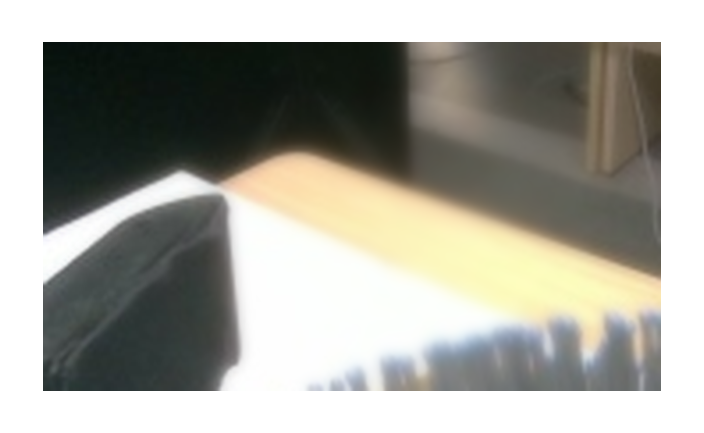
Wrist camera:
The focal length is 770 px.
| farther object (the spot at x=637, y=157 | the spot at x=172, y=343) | spot at x=637, y=157 |
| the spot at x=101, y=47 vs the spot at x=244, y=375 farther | spot at x=101, y=47 |
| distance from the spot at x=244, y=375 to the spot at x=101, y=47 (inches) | 41.8 |
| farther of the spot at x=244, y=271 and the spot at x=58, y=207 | spot at x=58, y=207 |
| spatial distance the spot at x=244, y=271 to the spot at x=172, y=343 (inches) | 15.1 |
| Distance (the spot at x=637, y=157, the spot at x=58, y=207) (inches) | 51.1 |
